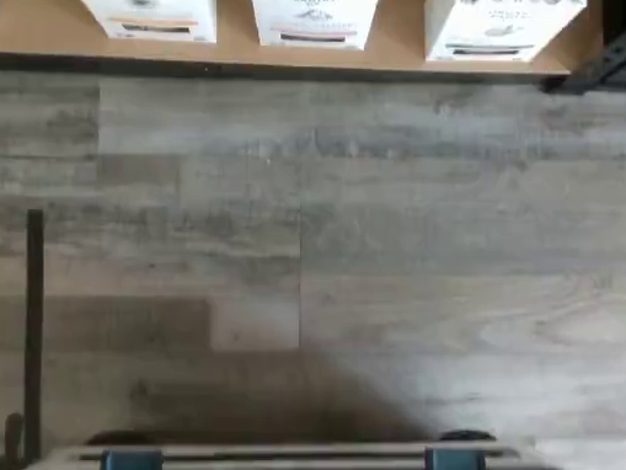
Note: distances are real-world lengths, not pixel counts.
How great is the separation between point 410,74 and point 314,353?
0.356 m

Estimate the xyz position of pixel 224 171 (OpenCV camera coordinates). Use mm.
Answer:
(-109, -78, 910)

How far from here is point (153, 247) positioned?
0.902 metres

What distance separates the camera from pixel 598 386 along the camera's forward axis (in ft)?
2.958

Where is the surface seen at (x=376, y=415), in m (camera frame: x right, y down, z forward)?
(0.077, 0.216, 0.889)

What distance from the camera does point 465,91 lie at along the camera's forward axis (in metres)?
0.925

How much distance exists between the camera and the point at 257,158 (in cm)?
91.2

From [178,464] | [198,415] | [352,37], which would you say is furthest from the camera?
[198,415]

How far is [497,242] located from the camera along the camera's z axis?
2.987ft

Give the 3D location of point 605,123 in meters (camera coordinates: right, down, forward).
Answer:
(0.365, -0.139, 0.927)

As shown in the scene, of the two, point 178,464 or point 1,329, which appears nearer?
point 178,464

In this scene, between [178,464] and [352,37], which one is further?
[352,37]

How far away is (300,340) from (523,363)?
10.71 inches

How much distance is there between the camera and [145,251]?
0.902 metres

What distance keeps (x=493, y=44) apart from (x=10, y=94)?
57.4cm

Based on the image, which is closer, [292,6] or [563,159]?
[292,6]

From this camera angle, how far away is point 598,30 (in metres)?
0.855

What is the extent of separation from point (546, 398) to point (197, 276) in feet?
1.470

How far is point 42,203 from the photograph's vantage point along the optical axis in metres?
0.905

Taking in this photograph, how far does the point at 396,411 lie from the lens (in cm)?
89.0

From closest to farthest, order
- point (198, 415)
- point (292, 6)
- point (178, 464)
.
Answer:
1. point (178, 464)
2. point (292, 6)
3. point (198, 415)

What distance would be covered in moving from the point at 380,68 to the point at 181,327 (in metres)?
0.387

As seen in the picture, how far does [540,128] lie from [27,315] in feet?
2.183
